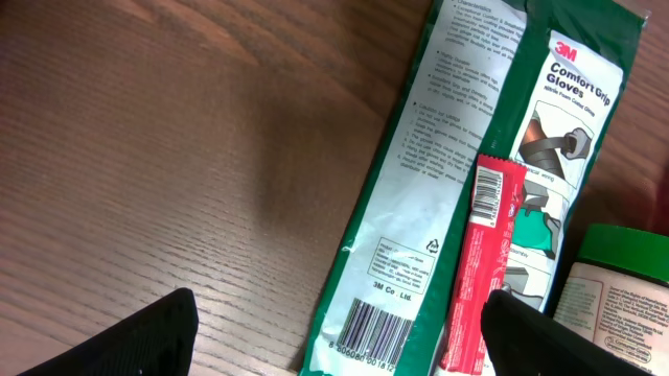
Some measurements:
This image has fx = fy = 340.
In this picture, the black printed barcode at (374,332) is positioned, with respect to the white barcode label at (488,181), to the left.
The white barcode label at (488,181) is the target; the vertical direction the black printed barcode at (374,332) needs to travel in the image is up.
